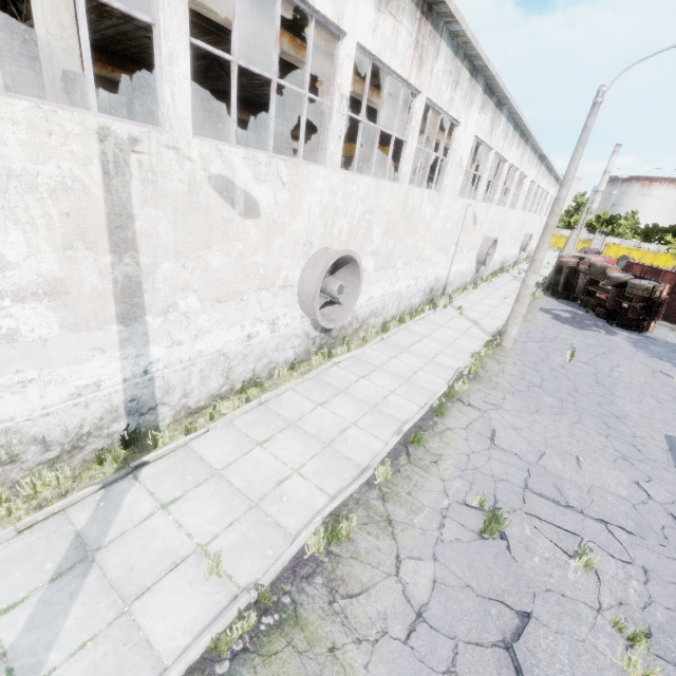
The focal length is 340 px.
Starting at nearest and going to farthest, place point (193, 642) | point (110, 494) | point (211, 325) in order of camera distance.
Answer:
point (193, 642), point (110, 494), point (211, 325)

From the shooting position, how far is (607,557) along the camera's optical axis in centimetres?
565

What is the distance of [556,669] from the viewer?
4.12 m

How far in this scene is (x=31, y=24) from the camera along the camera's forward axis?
12.0 metres

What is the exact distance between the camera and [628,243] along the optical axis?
68.2 metres

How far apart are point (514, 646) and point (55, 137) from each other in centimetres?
850

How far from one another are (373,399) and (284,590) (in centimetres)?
510

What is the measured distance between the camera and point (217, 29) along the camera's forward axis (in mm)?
13742

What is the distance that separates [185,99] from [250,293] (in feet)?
11.8

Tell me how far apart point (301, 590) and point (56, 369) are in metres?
4.74

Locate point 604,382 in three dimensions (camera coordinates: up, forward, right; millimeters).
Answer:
(-1618, 12180, 9611)

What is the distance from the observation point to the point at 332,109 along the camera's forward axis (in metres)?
7.87

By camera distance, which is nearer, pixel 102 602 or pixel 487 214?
pixel 102 602

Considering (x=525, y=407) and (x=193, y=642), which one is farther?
(x=525, y=407)

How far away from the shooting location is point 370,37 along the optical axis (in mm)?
7836

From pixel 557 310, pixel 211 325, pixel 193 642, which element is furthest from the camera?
pixel 557 310

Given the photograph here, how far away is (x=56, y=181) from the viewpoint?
4285 mm

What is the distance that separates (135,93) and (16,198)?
2154 cm

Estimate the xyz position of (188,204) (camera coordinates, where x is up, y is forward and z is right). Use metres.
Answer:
(2.27, 5.75, -2.54)

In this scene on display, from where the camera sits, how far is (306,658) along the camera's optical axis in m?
3.93

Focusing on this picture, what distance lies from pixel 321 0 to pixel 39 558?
33.6 ft

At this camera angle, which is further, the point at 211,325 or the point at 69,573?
the point at 211,325

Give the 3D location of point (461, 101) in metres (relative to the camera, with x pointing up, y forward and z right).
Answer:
(8.97, 12.84, 4.67)
